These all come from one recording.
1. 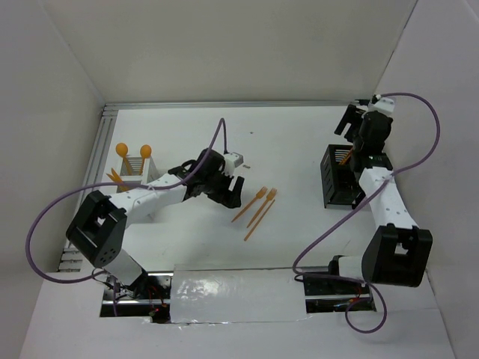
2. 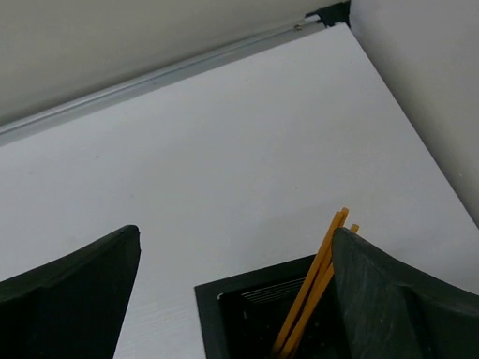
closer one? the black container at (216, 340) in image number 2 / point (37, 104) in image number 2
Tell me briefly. the black container at (216, 340) in image number 2
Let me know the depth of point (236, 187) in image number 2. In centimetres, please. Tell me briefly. Approximately 42.9 cm.
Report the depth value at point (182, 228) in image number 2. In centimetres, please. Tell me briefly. Looks like 41.7 cm.
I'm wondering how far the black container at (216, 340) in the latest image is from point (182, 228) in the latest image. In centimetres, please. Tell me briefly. Roughly 19.1 cm.
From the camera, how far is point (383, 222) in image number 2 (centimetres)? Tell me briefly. Depth: 38.3 cm.
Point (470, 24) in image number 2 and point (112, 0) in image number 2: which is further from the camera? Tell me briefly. That's point (112, 0) in image number 2.
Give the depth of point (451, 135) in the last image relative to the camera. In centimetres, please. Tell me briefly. Estimated at 38.0 cm.
